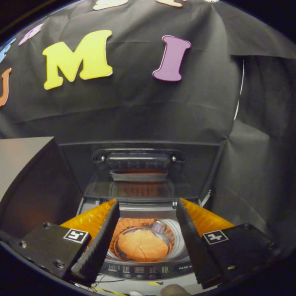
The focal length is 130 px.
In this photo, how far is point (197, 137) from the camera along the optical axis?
0.649 metres

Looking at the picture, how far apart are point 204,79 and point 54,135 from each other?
2.785 feet

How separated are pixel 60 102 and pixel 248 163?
0.965 m

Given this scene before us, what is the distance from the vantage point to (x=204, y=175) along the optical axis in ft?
0.991

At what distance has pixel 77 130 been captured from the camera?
61.6cm

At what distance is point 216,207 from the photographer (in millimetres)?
655

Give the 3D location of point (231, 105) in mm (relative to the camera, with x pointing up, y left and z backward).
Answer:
(239, -403, -516)

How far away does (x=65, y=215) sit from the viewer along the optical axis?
0.296 m

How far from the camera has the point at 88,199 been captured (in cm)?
36.5

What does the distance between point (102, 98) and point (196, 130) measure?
491 millimetres

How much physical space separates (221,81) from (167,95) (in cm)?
28.3

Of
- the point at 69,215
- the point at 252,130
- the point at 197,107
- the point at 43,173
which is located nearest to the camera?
the point at 43,173

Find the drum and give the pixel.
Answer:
[168, 234]

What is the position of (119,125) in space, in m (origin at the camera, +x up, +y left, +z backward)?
(0.130, 0.142, -0.641)

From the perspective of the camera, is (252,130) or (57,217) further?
(252,130)

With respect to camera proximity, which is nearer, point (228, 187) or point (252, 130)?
point (252, 130)

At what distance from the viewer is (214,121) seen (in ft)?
1.908

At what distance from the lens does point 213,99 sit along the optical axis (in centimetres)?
53.8
